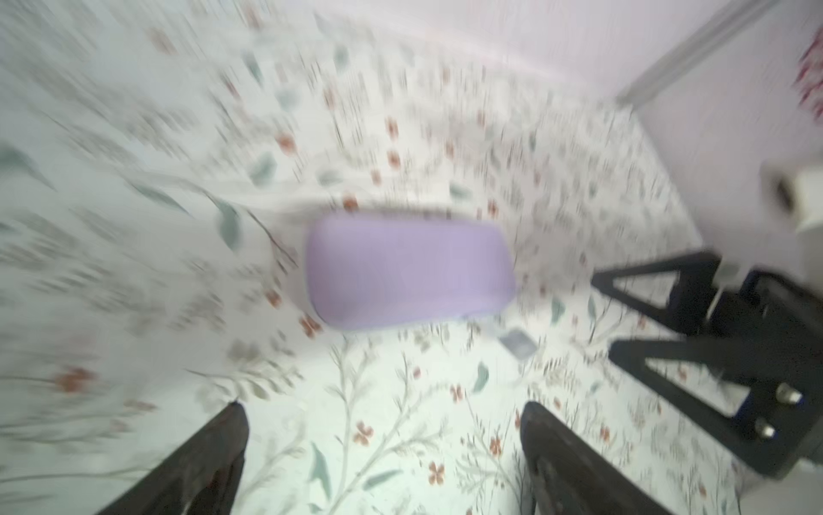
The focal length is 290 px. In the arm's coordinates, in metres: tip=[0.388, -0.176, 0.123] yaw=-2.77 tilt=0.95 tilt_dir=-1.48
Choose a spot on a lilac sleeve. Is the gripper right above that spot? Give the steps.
Lilac sleeve: pixel (408, 271)
Spot straight below the gripper: (331, 407)
Offset right in the picture ≈ 0.038 m
Offset up in the picture ≈ 0.080 m
Picture right, in the arm's axes = (cos(yaw), sin(yaw)) = (cos(-2.77), sin(-2.77)) = (-0.932, -0.363)
Picture up, in the arm's axes = (-sin(yaw), cos(yaw)) = (0.363, -0.932)
Move = offset right · picture right + offset up · picture up = 0.038 · (-0.932, -0.363) + 0.080 · (0.363, -0.932) = (-0.006, -0.088) m
Target = tip + move = (0.388, -0.176) + (-0.006, -0.088) = (0.382, -0.264) m
Length of the move = √((-0.006)² + (-0.088)²) = 0.088 m
Lined up (within 0.02 m)? 0.088 ≥ 0.02, so no
